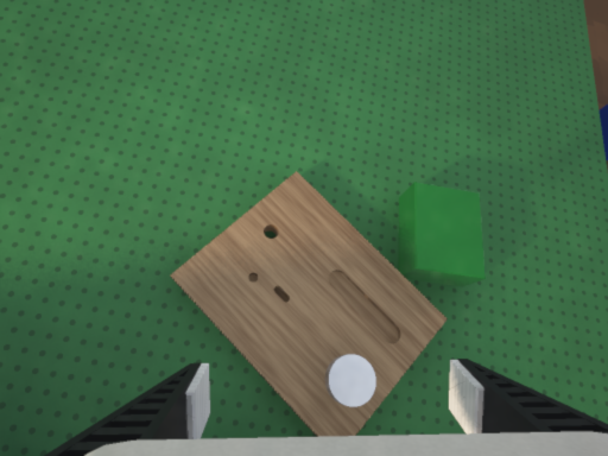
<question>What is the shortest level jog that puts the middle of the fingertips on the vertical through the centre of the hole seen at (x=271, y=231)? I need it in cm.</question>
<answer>8.1</answer>
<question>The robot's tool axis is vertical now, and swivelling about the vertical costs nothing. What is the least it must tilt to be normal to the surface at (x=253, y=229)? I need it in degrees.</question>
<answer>0</answer>
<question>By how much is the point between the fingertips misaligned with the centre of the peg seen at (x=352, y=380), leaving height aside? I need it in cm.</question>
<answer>3.1</answer>
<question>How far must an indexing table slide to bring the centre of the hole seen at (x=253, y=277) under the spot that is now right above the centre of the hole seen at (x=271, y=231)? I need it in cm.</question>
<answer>2.9</answer>
